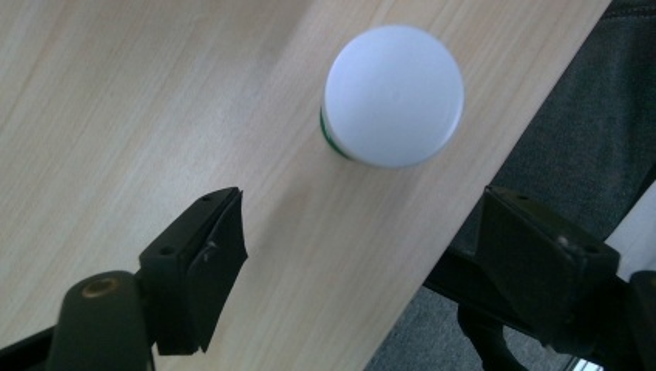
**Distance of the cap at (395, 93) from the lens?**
0.089m

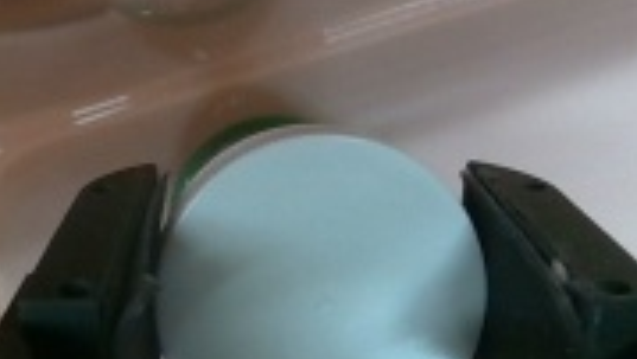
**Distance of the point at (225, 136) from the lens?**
0.149m

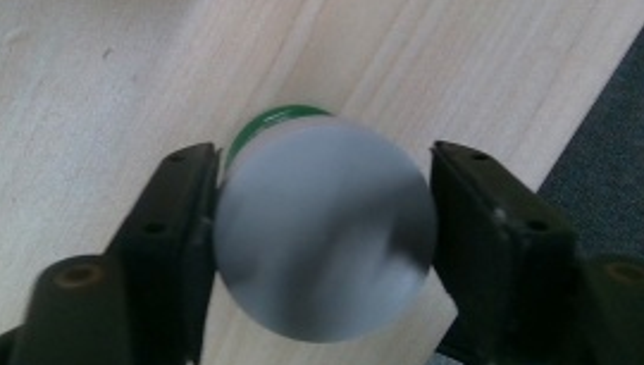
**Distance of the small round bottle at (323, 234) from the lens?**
0.091m

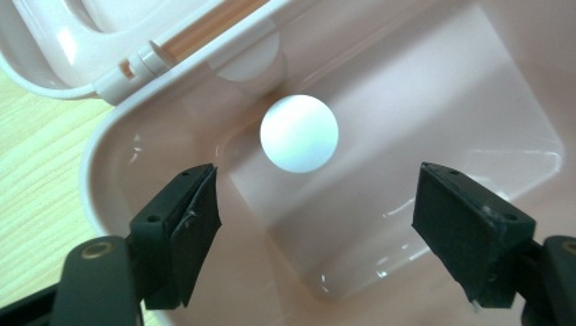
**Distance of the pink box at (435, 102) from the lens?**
0.201m

